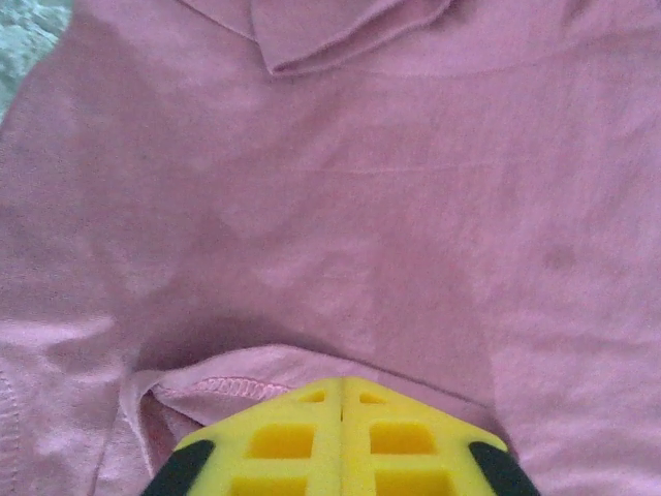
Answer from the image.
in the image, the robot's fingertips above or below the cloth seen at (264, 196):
below
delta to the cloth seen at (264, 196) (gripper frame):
25mm left, 29mm up, 60mm forward
